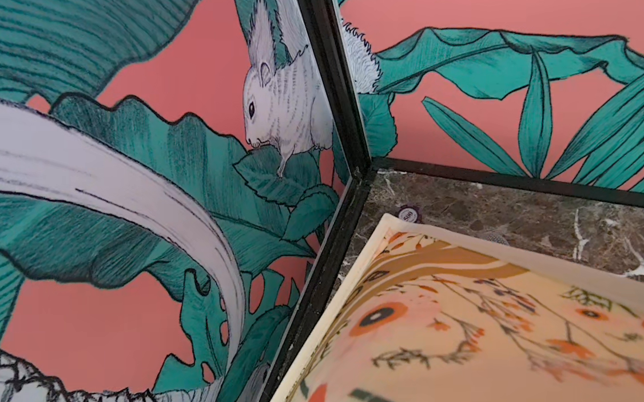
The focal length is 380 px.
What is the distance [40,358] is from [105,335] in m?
0.045

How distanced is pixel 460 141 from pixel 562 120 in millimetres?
131

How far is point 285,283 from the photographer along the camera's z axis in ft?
1.747

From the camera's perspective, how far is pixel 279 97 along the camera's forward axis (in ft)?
1.518

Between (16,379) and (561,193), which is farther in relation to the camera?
(561,193)

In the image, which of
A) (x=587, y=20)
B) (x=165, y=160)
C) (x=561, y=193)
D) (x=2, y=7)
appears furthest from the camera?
(x=561, y=193)

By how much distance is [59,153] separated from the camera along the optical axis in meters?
0.251

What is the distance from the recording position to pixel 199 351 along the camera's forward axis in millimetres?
390

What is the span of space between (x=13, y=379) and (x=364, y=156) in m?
0.525

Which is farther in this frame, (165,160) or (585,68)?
(585,68)

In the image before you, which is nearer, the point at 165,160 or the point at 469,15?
the point at 165,160

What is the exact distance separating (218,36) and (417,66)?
0.847ft

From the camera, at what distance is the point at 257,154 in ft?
1.433

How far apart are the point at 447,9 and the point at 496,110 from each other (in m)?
0.140

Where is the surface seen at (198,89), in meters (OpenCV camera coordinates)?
(-0.107, -0.089, 0.350)

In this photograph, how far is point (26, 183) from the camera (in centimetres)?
23.6

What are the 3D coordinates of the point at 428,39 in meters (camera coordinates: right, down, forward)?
(0.127, -0.177, 0.475)

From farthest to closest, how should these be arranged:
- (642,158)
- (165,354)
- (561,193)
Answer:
(561,193) → (642,158) → (165,354)

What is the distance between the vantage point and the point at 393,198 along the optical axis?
0.587 metres

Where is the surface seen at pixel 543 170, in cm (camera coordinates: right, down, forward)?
(31.5, -3.8, 54.3)

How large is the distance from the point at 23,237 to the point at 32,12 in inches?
4.72

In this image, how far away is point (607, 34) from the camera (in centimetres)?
39.2

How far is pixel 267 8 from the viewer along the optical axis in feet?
1.400
